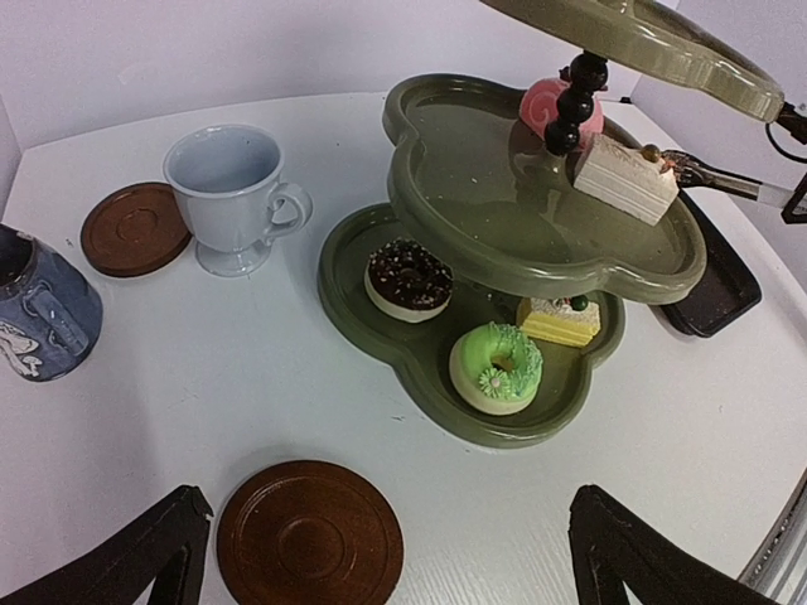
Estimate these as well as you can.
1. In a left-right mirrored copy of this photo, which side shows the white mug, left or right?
right
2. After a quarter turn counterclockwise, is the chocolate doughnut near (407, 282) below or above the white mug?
above
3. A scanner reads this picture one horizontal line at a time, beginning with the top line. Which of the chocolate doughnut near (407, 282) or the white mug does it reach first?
the white mug
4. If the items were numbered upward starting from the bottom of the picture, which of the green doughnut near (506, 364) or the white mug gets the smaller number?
the green doughnut
